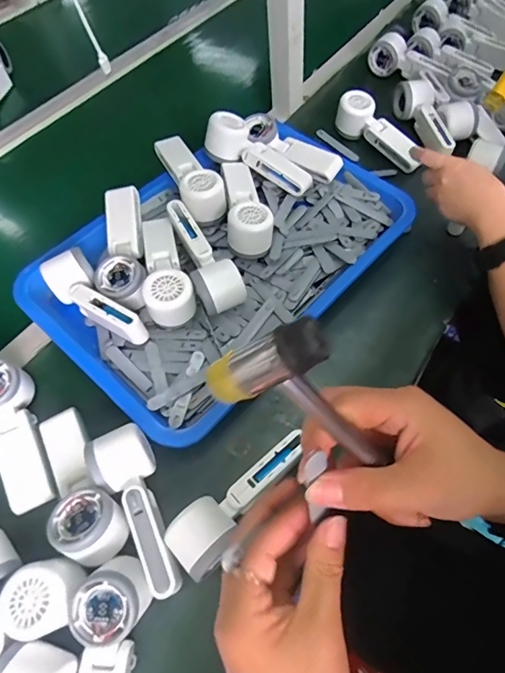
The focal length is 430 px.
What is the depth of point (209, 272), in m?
0.523
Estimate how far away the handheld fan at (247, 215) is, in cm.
58.3
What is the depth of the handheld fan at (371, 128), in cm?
70.7
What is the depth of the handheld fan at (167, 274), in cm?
54.0
